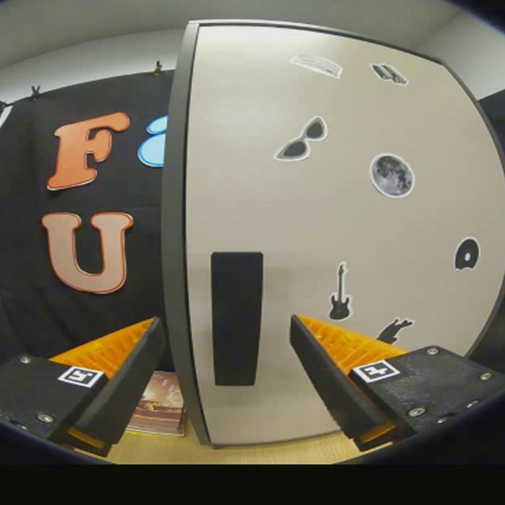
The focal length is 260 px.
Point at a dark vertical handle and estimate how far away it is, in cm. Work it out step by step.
Position in the image: (236, 266)
Endpoints: (212, 319), (261, 319)
Apparent span = 261 - 212 = 49 px
Actual span ~ 3.6 cm
Depth = focal length * actual span / apparent span = 260 * 3.6 / 49 = 19.1 cm
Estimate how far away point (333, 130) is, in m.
0.20
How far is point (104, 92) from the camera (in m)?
0.76
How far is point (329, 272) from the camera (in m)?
0.19
